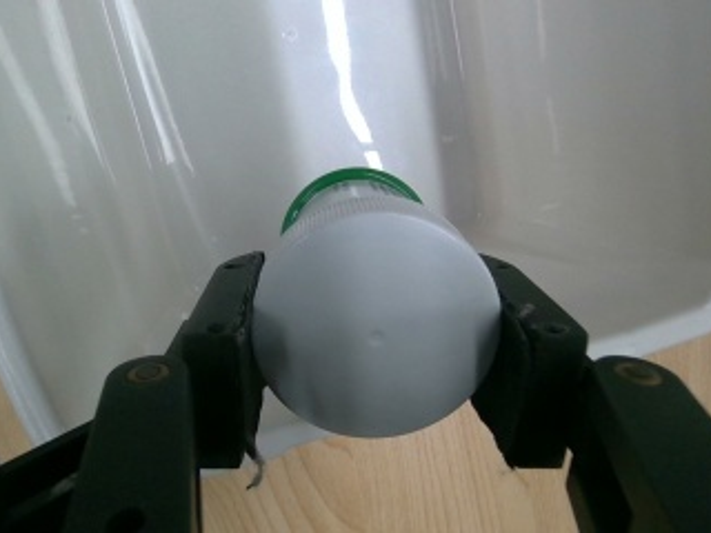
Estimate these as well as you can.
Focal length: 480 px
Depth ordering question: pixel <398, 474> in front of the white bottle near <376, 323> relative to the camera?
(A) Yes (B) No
B
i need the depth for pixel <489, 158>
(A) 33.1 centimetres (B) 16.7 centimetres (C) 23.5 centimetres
C
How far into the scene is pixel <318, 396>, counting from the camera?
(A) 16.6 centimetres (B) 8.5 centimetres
B
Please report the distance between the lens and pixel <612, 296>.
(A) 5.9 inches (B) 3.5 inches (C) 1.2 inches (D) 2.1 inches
A
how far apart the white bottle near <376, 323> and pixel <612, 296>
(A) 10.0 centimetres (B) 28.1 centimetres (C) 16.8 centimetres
A
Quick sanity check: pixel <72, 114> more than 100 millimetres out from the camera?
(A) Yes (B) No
A
